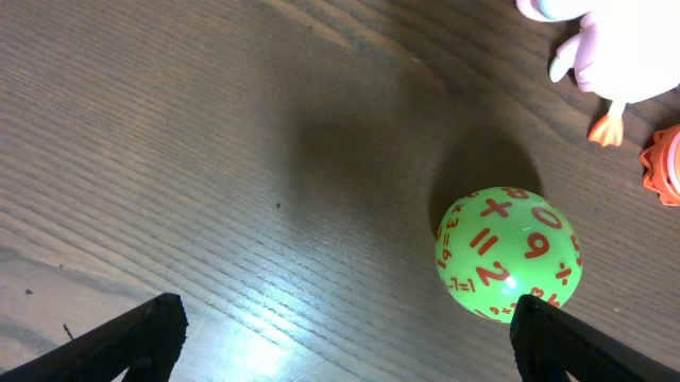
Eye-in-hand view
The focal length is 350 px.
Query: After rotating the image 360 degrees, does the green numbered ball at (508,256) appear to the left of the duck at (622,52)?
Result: Yes.
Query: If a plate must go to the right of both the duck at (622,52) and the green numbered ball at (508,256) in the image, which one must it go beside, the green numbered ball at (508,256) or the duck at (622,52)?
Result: The duck.
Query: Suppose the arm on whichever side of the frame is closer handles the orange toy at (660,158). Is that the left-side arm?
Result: No.
